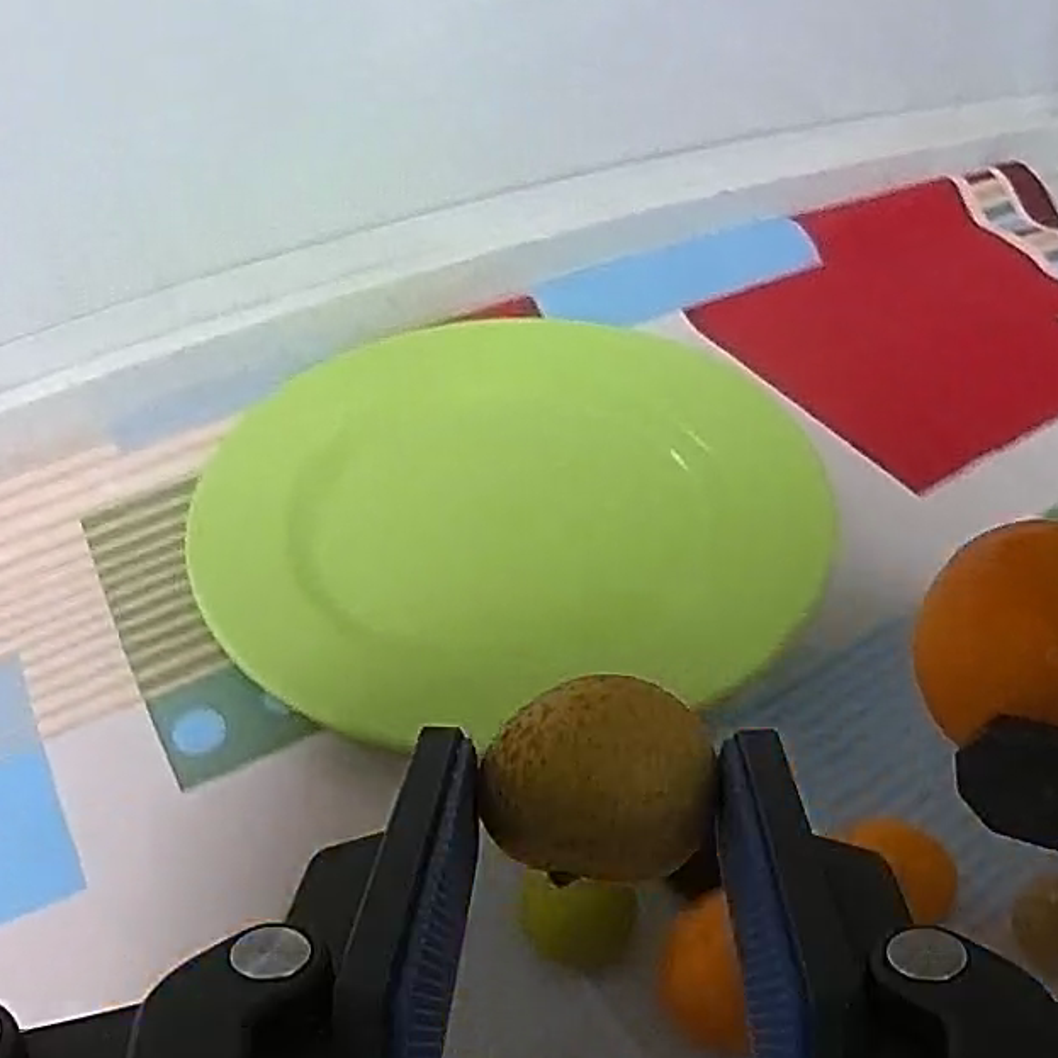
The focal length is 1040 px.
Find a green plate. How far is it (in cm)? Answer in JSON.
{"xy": [461, 517], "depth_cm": 36.0}
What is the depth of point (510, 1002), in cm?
23.1
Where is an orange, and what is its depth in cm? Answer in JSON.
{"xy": [1046, 625], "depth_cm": 13.4}
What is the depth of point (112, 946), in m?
0.234
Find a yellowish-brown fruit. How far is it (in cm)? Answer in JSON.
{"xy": [603, 778], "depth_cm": 11.2}
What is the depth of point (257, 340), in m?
0.398
